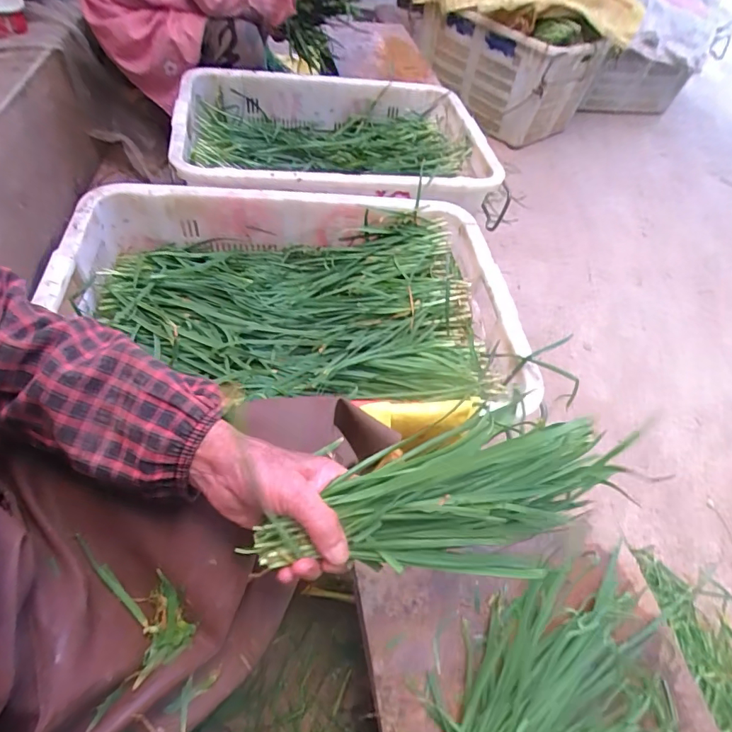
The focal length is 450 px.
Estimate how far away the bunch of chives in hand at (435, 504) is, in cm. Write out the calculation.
Endpoints: (236, 550), (637, 435)
Real size ≈ 32.7 cm
Size in pixels = √((637 - 236)² + (550 - 435)²) = 417 px
Depth = focal length · real size / size in pixels = 450 · 32.7 / 417 = 35.3 cm
